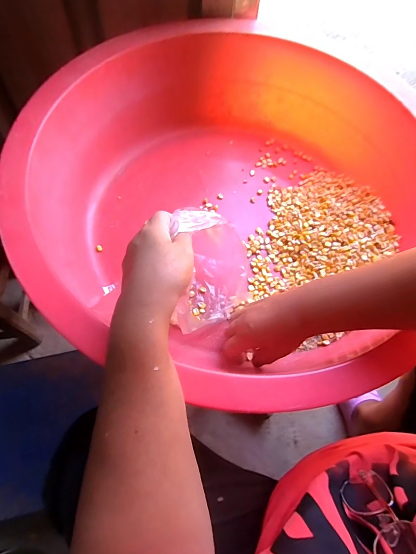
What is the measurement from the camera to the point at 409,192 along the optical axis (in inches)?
20.67

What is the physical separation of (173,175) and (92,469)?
50.1 centimetres

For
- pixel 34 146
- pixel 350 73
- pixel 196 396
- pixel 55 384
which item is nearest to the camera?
pixel 196 396

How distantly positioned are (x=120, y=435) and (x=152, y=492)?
1.88 inches

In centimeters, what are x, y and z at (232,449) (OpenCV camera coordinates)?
(5.5, 39.6, 72.3)

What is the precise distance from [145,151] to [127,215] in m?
0.142

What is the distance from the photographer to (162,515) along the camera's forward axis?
8.96 inches

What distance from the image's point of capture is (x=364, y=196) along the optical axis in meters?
0.574

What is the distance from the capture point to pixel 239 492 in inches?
14.10

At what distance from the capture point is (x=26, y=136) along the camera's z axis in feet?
1.418

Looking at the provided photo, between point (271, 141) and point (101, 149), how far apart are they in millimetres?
317

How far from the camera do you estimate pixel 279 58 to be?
1.919ft

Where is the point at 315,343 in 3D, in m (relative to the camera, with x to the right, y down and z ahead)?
(0.154, 0.098, 0.472)

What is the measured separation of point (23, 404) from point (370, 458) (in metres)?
0.647

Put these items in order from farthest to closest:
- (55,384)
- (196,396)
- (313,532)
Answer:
(55,384) → (196,396) → (313,532)

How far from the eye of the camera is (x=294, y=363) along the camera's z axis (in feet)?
1.515

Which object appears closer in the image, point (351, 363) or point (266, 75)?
point (351, 363)

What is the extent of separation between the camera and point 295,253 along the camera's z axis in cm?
54.1

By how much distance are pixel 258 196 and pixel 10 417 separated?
0.654 metres

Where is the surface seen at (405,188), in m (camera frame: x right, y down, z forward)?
(0.308, -0.136, 0.533)

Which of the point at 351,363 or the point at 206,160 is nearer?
the point at 351,363

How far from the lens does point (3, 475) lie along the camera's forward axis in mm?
589

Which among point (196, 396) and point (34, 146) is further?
point (34, 146)
